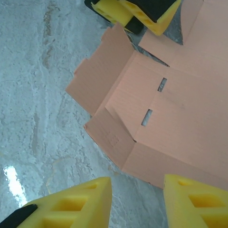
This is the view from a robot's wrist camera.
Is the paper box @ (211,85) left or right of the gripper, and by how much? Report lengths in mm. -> Best guess: 85 mm to the right.
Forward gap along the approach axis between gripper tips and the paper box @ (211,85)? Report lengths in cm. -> I'd say 13.4 cm.
